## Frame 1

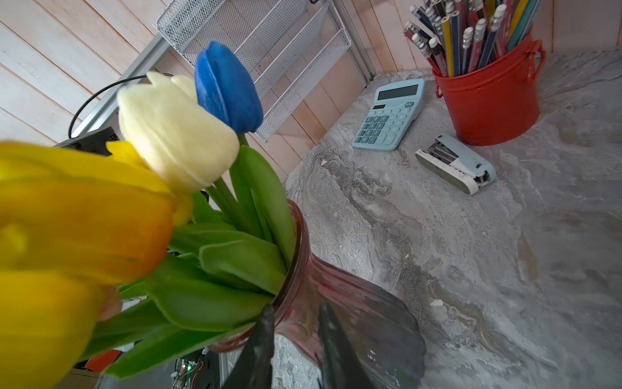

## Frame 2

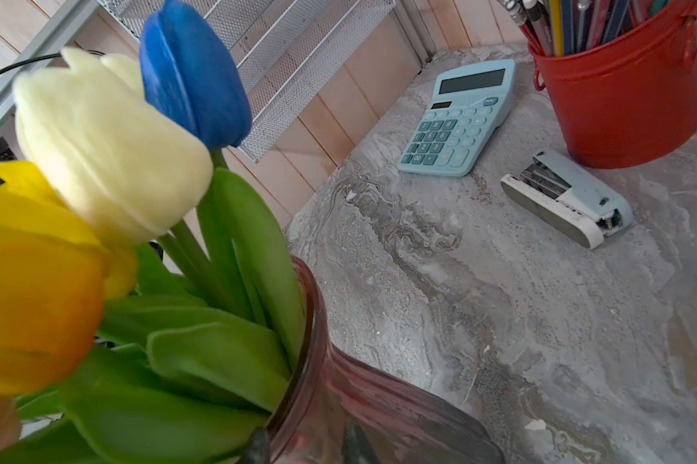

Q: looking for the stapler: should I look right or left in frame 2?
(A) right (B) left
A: A
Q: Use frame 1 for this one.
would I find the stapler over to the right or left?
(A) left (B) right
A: B
